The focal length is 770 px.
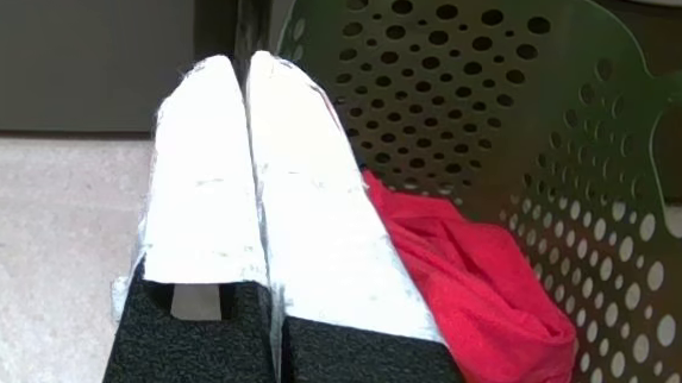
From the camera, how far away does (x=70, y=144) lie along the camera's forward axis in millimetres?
877

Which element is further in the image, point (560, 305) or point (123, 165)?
point (123, 165)

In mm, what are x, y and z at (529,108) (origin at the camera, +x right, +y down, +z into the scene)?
(170, -80, 765)

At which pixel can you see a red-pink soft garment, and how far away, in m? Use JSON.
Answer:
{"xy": [474, 286], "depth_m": 0.633}

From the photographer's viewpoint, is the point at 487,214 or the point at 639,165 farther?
the point at 487,214

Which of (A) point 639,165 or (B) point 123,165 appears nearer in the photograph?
(A) point 639,165

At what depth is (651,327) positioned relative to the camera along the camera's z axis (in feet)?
1.861

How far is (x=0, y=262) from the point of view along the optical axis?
0.778 metres

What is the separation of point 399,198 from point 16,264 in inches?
16.20

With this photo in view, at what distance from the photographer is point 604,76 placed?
2.253 ft

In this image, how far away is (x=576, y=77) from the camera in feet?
2.348

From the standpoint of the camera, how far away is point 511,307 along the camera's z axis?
631 millimetres

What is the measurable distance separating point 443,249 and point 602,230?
0.130m

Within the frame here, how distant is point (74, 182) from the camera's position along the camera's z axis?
85.0 centimetres

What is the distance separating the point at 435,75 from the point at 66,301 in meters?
0.429

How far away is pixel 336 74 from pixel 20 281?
1.269 feet

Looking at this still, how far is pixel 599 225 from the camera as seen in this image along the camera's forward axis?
0.662 metres

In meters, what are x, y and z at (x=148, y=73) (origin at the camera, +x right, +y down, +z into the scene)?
(-0.206, -0.127, 0.804)
